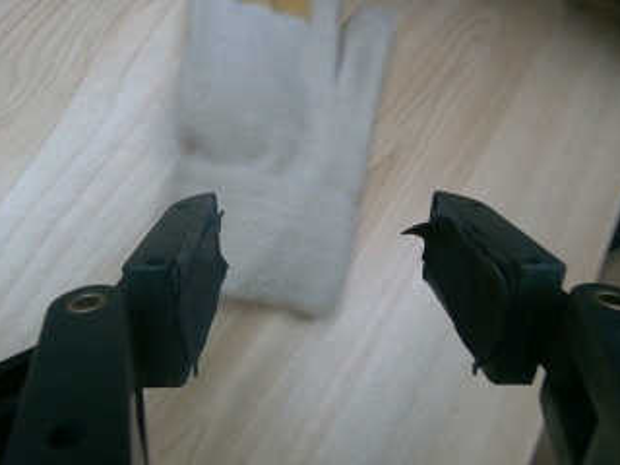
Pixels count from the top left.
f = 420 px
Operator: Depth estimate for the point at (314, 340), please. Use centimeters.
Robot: It's roughly 17.3 centimetres from the lens.
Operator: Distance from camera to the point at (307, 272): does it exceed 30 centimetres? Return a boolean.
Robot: false
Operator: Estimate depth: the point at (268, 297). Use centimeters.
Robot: Roughly 17.3 centimetres from the viewpoint.
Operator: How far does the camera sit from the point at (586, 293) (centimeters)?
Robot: The point at (586, 293) sits about 7.3 centimetres away.
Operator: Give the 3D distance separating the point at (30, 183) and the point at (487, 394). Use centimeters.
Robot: About 21.0 centimetres apart.
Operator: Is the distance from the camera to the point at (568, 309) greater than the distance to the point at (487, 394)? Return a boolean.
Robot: false
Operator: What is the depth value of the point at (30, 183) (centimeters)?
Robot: Looks like 16.2 centimetres.
